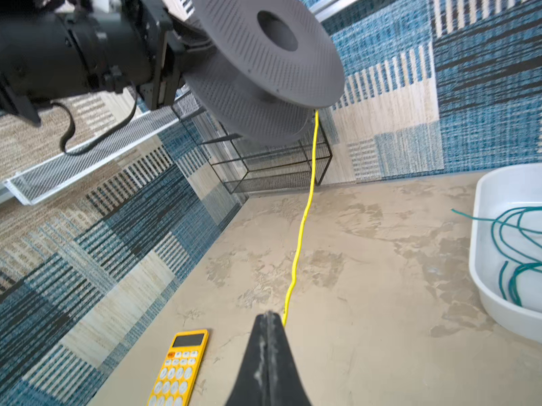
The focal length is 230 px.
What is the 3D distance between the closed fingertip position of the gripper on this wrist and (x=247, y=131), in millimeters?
217

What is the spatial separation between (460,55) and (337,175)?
345 mm

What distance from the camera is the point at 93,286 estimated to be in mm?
540

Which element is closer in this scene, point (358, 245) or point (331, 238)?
point (358, 245)

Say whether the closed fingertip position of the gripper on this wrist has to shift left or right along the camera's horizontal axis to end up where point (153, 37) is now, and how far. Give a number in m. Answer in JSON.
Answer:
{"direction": "left", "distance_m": 0.101}

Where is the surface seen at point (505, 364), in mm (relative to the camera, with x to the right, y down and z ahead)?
(250, 162, 250)

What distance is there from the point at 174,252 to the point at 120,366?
0.281m

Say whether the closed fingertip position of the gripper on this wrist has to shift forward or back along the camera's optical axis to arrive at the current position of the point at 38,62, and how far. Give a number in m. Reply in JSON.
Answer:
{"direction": "forward", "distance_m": 0.061}

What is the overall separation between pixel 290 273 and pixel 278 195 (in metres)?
0.331

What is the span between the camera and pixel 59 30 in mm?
162

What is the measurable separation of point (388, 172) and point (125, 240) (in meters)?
0.708

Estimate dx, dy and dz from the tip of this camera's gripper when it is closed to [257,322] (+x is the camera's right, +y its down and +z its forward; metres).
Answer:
(-0.002, -0.007, -0.007)

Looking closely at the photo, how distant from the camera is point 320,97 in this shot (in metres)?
0.245

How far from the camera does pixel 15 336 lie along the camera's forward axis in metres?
0.441

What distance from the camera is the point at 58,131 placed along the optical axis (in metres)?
0.503

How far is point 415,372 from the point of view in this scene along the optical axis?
27.7 cm

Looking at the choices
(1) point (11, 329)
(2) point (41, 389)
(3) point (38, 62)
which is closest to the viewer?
(3) point (38, 62)

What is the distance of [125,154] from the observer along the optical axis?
606 mm

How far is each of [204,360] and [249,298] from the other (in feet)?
0.419

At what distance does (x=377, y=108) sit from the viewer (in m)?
0.529

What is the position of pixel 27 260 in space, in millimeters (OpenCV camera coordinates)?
(-497, 110, 458)

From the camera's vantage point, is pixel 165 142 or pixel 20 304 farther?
pixel 165 142

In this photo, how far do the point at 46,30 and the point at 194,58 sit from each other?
0.383 feet

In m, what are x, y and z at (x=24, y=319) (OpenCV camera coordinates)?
(-0.494, 0.219, 0.451)

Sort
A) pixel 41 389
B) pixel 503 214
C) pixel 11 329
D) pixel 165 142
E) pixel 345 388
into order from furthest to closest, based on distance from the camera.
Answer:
pixel 165 142 → pixel 41 389 → pixel 11 329 → pixel 503 214 → pixel 345 388

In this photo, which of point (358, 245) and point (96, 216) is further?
point (96, 216)

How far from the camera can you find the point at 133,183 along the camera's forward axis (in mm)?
619
